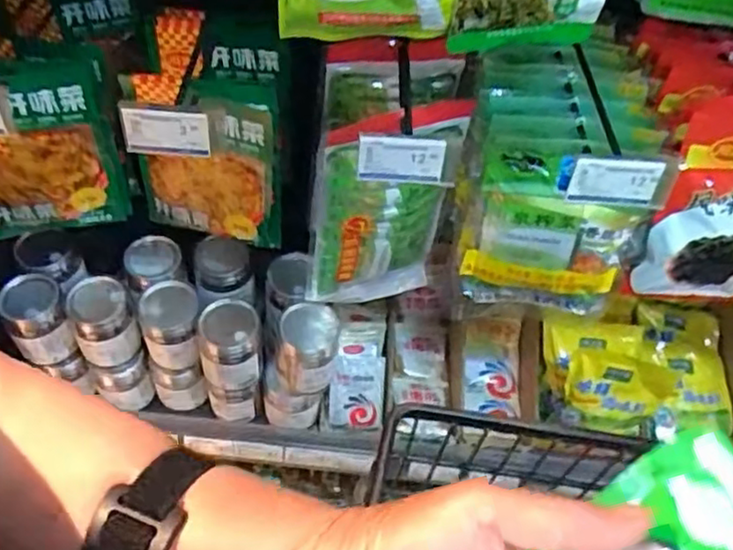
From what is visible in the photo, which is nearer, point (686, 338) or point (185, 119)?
point (185, 119)

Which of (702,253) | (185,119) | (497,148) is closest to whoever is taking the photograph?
(185,119)

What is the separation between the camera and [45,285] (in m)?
0.76

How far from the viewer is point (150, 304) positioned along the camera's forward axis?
75.0 cm

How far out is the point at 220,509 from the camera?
0.851ft

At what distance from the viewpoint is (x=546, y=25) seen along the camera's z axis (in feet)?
1.85

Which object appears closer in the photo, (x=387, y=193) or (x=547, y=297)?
(x=387, y=193)

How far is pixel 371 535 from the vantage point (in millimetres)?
242

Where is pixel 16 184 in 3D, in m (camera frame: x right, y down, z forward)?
(-0.353, -0.091, 0.644)

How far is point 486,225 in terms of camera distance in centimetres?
65.2

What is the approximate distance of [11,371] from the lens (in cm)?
29.9

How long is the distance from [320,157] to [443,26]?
0.484ft

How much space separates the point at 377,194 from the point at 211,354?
26.2 cm

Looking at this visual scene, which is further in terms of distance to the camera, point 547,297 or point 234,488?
point 547,297

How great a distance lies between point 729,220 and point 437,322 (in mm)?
418

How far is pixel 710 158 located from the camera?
63.9 cm

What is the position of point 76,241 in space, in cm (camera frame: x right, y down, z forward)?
(-35.4, -4.1, 78.4)

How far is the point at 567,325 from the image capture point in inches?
34.36

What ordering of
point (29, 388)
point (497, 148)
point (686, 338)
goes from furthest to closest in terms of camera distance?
point (686, 338) > point (497, 148) > point (29, 388)

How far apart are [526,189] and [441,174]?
4.73 inches

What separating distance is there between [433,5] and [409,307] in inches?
20.15

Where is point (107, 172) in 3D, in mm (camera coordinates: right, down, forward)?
(-271, -107, 673)

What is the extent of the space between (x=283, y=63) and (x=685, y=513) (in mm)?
551
